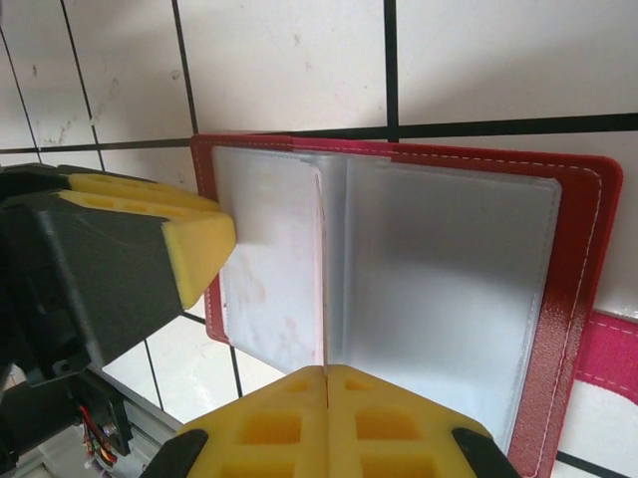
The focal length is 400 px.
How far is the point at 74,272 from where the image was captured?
0.121 meters

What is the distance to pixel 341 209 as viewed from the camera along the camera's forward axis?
0.135 meters

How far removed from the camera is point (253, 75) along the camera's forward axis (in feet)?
0.493

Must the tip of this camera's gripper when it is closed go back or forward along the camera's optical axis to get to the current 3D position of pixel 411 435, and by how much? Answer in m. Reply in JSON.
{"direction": "back", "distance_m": 0.025}

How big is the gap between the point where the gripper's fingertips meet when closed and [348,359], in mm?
63

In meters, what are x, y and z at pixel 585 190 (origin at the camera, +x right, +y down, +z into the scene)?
(0.065, -0.013, 0.095)

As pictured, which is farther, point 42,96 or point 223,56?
point 42,96

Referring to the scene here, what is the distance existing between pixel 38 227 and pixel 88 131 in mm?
155

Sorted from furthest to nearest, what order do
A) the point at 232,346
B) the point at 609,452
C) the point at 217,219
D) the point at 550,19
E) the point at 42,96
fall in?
the point at 42,96 → the point at 232,346 → the point at 217,219 → the point at 609,452 → the point at 550,19

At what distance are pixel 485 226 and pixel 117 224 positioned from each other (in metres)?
0.111

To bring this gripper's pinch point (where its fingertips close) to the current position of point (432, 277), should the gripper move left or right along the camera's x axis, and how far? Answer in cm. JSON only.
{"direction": "right", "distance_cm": 3.3}

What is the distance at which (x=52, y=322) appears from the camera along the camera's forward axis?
0.415ft

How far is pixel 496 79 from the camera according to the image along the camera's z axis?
0.102 metres

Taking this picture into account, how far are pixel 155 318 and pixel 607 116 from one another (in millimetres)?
146

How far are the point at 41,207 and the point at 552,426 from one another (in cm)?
16.6

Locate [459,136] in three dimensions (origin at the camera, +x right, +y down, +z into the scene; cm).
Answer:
(4.0, -3.0, 11.2)

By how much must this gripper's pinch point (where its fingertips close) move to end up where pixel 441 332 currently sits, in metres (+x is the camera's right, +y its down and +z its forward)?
(0.037, -0.006, 0.033)

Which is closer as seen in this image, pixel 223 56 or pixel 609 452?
pixel 609 452

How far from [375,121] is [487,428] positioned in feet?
0.348

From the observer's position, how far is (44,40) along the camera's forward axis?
24.1 cm

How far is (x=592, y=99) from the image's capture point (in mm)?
91

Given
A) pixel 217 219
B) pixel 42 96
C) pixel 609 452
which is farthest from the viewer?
pixel 42 96

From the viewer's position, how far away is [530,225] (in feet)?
0.333

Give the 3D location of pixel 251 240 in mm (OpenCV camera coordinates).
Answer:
(-28, -1, 164)

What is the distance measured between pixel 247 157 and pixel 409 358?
0.095 metres

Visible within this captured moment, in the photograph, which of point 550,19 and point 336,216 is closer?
point 550,19

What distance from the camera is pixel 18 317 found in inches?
4.80
